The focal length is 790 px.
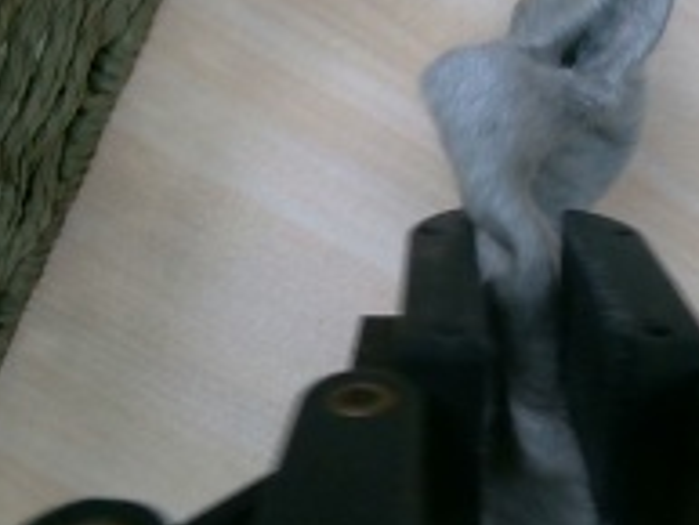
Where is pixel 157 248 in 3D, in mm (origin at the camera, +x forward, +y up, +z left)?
(177, 3, 41)

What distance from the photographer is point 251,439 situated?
7.17 inches

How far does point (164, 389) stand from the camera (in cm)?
18.3

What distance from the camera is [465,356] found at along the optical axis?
3.02 inches

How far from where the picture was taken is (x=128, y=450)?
7.42 inches

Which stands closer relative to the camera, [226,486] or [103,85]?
[103,85]

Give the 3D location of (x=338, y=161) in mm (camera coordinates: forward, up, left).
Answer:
(165, 21, 2)

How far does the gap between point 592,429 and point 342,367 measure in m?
0.10

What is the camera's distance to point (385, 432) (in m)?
0.07

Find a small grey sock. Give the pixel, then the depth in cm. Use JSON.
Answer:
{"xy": [552, 135], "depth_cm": 12.4}

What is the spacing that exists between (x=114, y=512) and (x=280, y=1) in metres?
0.12

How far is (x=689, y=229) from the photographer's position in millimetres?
154

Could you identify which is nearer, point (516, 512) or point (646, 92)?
point (516, 512)

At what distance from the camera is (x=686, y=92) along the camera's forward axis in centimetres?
14.8

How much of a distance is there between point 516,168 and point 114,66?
90 mm

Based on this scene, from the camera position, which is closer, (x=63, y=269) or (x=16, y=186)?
(x=16, y=186)

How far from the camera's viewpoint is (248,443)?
0.18m

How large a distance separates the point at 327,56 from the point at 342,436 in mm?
109
